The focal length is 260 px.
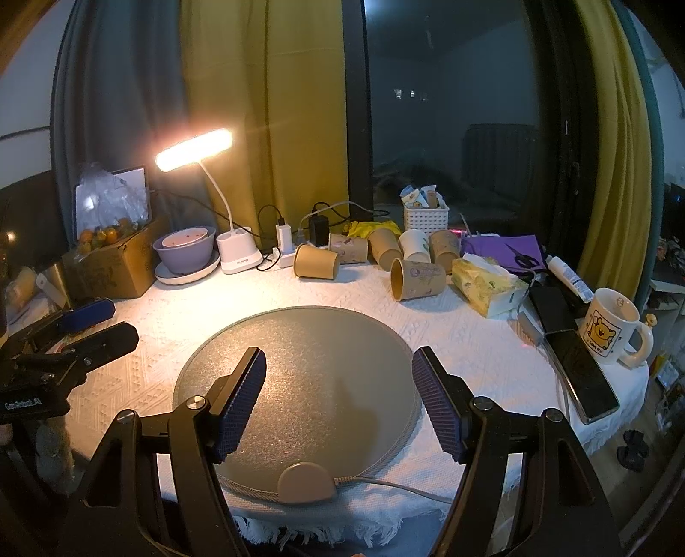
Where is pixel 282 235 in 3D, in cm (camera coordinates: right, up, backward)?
(-12.8, 10.5, -58.6)

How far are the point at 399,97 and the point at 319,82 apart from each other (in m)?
0.250

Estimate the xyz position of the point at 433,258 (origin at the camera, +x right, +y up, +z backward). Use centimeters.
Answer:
(19.5, 4.7, -51.6)

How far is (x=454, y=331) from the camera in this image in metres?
0.361

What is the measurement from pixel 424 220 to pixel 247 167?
1.373 feet

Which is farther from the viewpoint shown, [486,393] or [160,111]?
[160,111]

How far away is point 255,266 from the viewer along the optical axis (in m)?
0.603

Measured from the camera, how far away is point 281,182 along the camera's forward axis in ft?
1.912

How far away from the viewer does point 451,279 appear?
1.621ft

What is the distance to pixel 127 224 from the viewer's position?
0.476 meters

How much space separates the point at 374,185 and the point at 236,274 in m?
0.424

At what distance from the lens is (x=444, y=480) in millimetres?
176

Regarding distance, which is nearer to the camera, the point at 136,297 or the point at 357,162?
the point at 136,297

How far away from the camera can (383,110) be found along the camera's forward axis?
584 mm

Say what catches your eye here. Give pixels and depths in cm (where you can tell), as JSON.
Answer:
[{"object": "round grey mat", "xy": [317, 355], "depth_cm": 33.9}, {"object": "lit lamp", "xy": [195, 143], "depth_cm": 37.9}, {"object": "bear mug", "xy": [612, 330]}, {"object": "purple bowl", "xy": [184, 253], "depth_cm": 51.0}, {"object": "white basket", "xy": [425, 216], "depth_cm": 55.4}]

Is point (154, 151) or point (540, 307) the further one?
point (154, 151)

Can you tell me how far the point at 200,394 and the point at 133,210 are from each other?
1.690ft

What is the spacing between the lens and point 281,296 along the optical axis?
1.578ft
